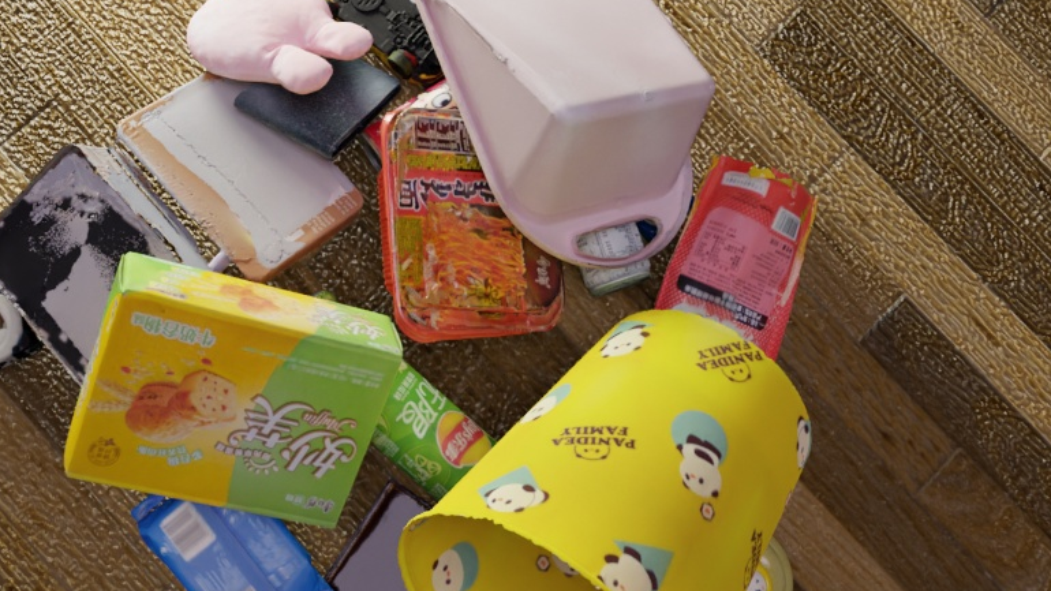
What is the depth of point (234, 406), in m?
0.886
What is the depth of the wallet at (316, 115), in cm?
105.9
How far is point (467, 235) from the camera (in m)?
0.987
